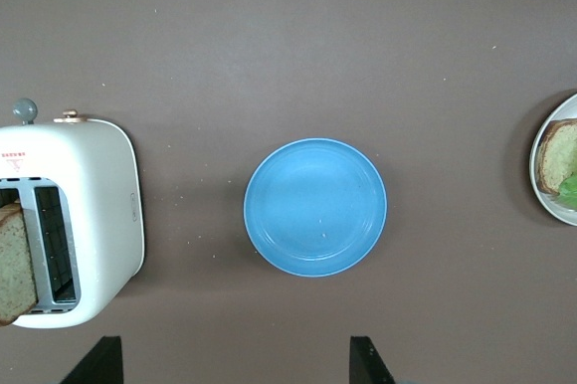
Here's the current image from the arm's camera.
Input: Imagine arms parked at each side of the frame. Which arm, left or right, would need to stretch more to reach the toaster?
Output: Right
Input: Which side of the frame should the arm head for if it wants to touch the toaster: left or right?
Output: Left
